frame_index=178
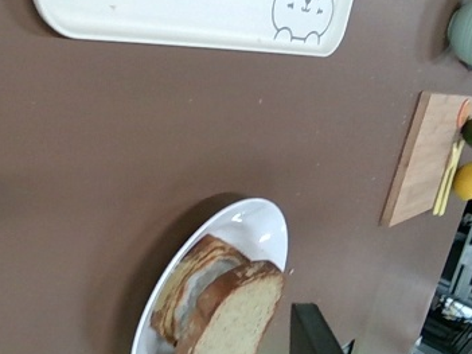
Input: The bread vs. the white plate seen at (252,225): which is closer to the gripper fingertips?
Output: bread
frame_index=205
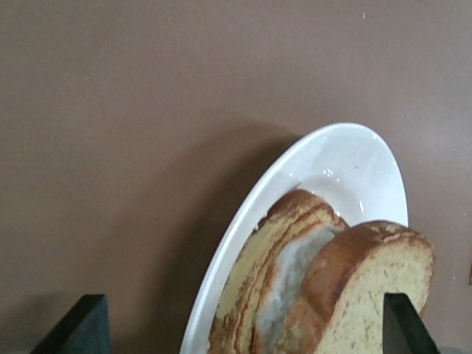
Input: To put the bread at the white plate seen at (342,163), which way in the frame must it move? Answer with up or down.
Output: up
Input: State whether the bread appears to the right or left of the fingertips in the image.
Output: right
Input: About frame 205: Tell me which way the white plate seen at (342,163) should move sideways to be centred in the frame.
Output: left
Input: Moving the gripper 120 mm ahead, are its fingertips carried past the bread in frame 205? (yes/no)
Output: yes
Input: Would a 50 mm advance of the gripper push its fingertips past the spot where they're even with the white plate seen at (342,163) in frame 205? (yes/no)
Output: no
